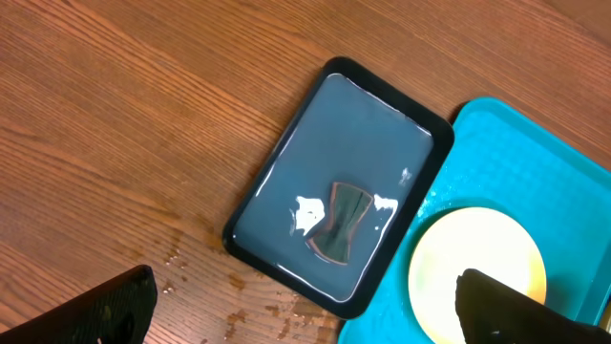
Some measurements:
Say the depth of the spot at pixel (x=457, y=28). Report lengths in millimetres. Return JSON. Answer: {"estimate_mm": 445}
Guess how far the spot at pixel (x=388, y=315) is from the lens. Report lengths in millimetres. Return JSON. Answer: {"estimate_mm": 390}
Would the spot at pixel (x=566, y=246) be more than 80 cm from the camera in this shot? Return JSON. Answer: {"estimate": false}
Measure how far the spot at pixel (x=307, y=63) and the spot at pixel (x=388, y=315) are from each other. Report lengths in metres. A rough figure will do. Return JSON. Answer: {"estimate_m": 0.34}
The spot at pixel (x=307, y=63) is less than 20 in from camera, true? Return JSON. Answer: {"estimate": true}
